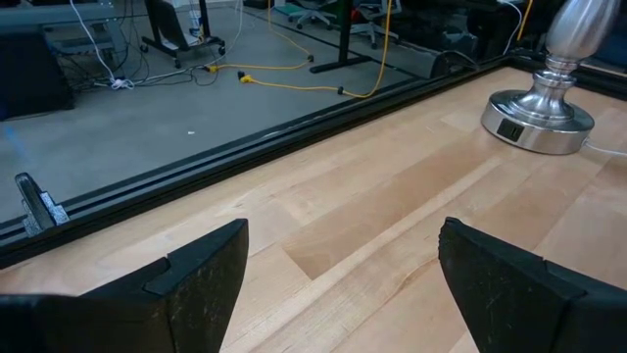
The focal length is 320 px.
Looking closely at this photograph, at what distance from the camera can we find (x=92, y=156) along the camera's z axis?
1670 millimetres

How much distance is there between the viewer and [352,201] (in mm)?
316

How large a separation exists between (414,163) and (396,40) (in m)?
3.64

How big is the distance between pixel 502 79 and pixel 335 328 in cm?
58.8

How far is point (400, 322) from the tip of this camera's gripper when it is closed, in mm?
148

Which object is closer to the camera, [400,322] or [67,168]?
[400,322]

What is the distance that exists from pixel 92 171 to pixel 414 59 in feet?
9.53

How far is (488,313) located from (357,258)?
0.19 m

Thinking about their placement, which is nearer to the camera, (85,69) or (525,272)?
(525,272)

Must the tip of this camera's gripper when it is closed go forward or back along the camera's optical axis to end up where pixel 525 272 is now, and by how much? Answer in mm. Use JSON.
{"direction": "back", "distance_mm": 42}

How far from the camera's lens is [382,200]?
320 mm

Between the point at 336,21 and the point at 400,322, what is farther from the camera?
the point at 336,21

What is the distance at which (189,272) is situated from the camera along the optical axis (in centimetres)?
6.8

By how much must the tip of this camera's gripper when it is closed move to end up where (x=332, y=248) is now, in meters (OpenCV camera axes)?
(0.004, 0.039, 0.161)

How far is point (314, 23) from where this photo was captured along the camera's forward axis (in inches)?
156.37

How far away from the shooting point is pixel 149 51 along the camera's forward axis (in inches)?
113.18

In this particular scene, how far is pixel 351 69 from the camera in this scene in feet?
9.41

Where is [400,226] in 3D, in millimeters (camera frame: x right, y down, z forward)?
(78, 44, 293)

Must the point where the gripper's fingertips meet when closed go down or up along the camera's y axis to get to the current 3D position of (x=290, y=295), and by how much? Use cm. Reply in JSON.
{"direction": "down", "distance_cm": 6.7}

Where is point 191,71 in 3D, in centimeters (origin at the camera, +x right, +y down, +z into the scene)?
(-103.1, -89.7, 260.9)

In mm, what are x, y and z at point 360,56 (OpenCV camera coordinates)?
(426, -1198, 3078)

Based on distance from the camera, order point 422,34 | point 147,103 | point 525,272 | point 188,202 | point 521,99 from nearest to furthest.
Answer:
1. point 525,272
2. point 188,202
3. point 521,99
4. point 147,103
5. point 422,34

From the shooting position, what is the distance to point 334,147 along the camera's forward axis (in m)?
0.39

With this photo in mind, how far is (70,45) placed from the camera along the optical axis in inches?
85.17

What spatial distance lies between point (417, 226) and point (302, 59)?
2.92 m

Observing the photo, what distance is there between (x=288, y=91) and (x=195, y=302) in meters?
2.47

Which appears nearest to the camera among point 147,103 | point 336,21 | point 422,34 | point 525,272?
point 525,272
